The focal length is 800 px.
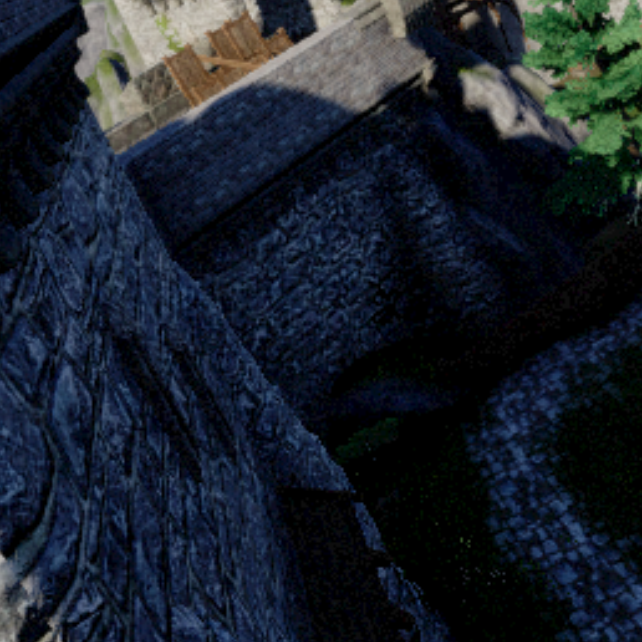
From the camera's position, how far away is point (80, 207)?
873 centimetres

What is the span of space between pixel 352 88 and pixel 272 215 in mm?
4448

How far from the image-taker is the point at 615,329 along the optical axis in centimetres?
2315

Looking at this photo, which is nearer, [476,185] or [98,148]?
[98,148]

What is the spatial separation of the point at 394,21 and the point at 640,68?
266 inches

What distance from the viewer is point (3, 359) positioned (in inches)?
197

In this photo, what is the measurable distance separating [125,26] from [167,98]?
2698cm

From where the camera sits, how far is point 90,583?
198 inches

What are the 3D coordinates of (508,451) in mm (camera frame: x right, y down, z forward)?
(4535, 3002, 21749)

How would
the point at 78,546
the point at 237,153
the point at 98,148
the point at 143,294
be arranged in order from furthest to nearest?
the point at 237,153
the point at 98,148
the point at 143,294
the point at 78,546

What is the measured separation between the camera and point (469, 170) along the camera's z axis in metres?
25.7

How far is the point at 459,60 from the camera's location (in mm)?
27056

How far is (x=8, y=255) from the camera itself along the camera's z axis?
17.3ft

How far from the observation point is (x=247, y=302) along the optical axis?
875 inches

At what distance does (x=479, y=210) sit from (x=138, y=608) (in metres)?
21.8

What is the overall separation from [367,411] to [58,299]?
59.7ft

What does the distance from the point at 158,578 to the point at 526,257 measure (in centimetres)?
2157

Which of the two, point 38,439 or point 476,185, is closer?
point 38,439

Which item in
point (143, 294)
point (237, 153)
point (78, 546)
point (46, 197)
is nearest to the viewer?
point (78, 546)

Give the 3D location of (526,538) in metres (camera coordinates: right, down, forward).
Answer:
(4.33, 4.51, 19.48)

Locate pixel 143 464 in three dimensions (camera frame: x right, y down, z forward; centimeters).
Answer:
(-157, 118, 710)

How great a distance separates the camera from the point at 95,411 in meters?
6.39
